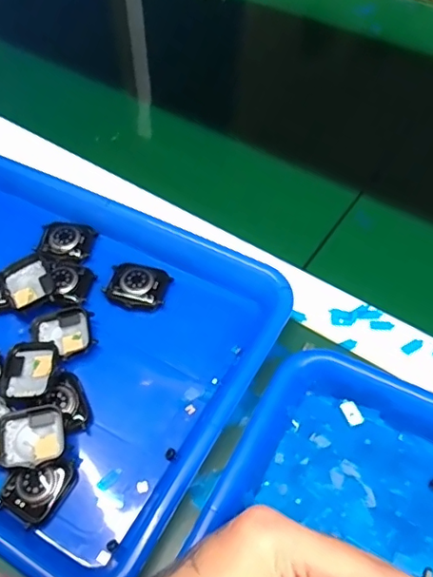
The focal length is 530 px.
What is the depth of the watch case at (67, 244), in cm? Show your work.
Endpoints: (41, 238), (93, 245)
Real size ≈ 4.3 cm
Size in pixels = √((93 - 41)² + (245 - 238)²) = 52 px
Distance from the camera = focal length × real size / size in pixels = 530 × 4.3 / 52 = 43.8 cm
